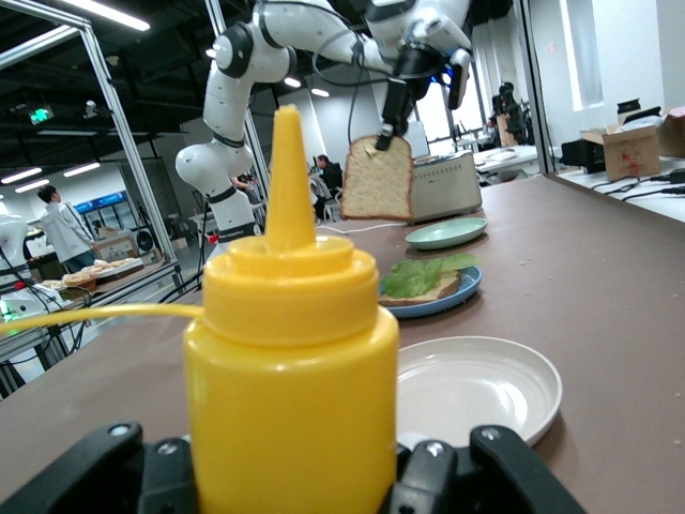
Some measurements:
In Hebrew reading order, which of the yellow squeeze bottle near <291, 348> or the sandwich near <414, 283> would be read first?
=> the sandwich
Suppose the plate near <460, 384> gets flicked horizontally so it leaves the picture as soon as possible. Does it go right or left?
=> right
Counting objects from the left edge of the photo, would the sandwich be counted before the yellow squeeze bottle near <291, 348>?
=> no
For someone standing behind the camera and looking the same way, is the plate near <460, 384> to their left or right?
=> right
